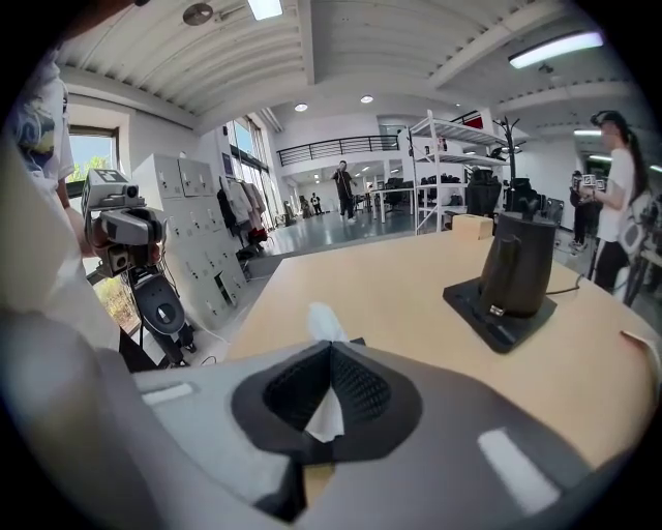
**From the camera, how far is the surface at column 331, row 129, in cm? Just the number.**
548.8

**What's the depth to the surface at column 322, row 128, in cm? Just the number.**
545.4

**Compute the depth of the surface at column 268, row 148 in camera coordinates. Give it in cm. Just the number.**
536.5

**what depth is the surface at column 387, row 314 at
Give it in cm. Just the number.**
29.3

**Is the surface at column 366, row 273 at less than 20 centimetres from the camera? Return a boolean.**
False

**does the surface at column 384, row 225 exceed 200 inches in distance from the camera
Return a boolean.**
False

